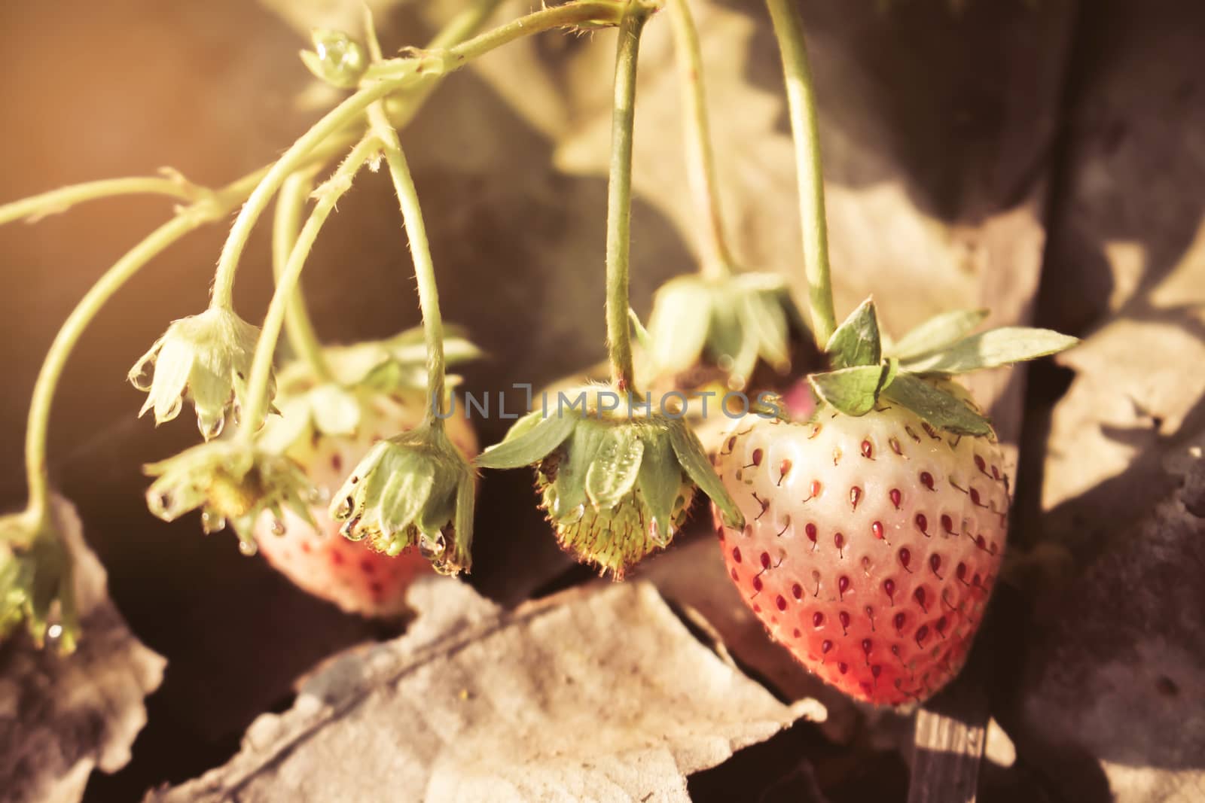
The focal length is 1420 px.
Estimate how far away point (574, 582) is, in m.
0.15
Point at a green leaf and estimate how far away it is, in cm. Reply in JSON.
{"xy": [992, 351], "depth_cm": 12.8}
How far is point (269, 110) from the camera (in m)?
0.17
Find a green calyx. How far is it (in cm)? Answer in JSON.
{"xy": [923, 366], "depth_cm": 13.0}
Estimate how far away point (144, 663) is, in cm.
15.0
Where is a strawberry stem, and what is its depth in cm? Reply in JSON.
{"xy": [90, 311], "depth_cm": 14.0}
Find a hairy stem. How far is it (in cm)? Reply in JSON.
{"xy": [620, 200], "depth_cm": 12.4}
